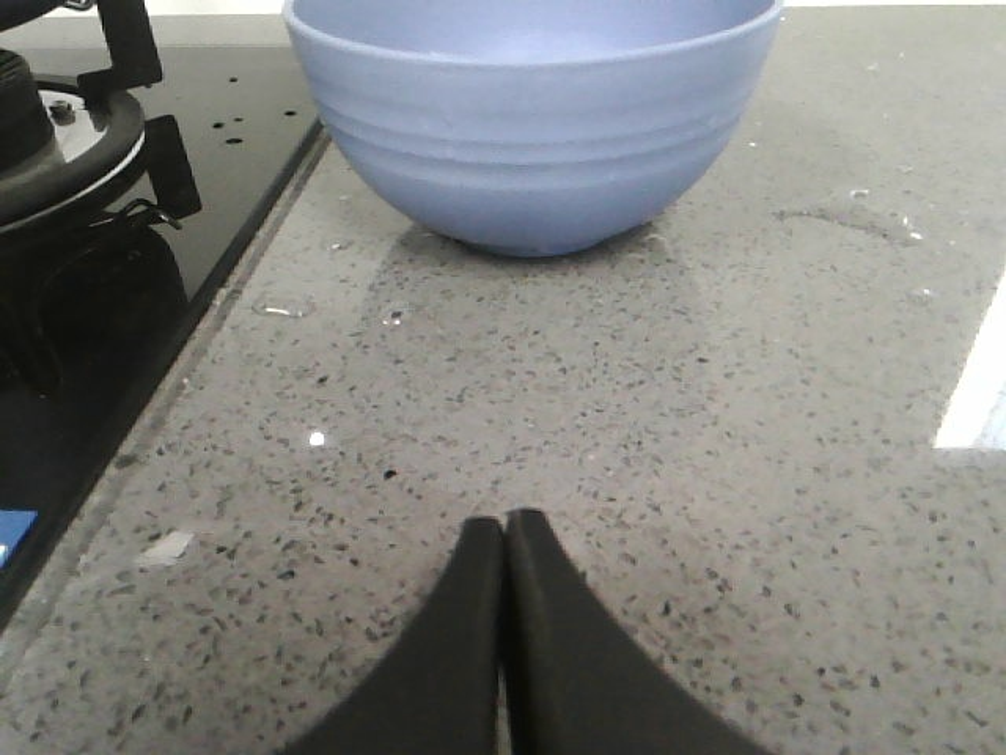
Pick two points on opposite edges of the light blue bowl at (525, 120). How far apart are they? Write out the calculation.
True size ≈ 11.8 cm
Edges: (329, 128), (733, 128)
Apparent size = 733 - 329 = 404 px
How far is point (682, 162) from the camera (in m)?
0.217
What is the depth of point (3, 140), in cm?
28.1
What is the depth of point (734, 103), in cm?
21.4
